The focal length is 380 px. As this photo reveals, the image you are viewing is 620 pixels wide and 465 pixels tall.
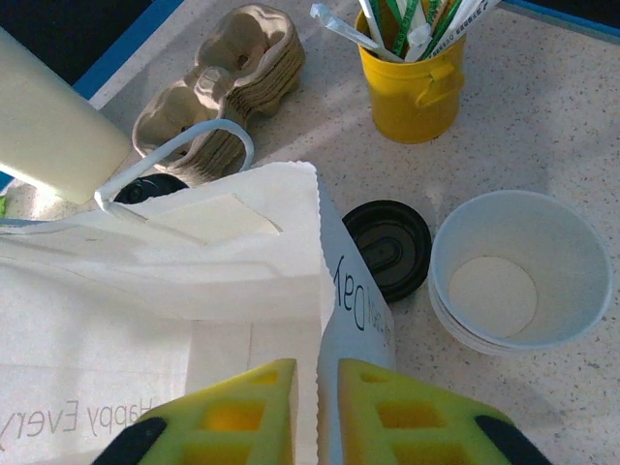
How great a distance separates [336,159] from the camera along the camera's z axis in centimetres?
42.2

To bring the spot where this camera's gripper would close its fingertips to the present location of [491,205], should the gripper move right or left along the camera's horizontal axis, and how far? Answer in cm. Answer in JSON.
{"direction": "right", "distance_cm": 10.5}

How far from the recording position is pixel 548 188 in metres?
0.347

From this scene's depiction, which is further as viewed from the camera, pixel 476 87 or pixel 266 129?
pixel 266 129

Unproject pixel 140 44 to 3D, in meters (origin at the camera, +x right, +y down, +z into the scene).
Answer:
(-0.276, -0.312, 0.609)

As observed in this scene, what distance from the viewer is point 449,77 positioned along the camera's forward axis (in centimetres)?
31.7

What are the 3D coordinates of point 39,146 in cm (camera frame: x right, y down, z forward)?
(-31.0, -10.2, 42.7)

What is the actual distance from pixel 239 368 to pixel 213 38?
1.175 ft

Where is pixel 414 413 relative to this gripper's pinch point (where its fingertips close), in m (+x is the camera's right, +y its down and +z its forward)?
(0.018, -0.001, -0.022)

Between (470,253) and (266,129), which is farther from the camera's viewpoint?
(266,129)

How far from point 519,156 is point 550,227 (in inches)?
6.87

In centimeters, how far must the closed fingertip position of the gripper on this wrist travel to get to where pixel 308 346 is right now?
26.3

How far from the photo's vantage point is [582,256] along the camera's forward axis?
8.05 inches

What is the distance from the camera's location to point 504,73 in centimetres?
40.0

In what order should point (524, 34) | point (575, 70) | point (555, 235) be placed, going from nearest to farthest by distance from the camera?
point (555, 235) → point (575, 70) → point (524, 34)

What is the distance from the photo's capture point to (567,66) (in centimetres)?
38.3

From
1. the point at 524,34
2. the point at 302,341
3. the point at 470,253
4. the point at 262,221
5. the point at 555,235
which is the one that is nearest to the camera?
the point at 262,221

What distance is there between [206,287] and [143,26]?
57.0cm

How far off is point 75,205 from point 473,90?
1.722 feet

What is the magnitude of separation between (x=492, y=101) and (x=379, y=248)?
204 millimetres

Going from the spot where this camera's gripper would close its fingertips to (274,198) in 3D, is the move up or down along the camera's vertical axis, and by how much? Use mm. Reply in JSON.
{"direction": "up", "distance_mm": 48}

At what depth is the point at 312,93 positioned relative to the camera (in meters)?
0.464

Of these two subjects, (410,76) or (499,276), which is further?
(410,76)

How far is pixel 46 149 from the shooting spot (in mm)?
434

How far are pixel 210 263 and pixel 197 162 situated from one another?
212 millimetres

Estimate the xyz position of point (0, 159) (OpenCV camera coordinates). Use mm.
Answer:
(-337, -84, 407)

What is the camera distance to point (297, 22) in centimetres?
51.5
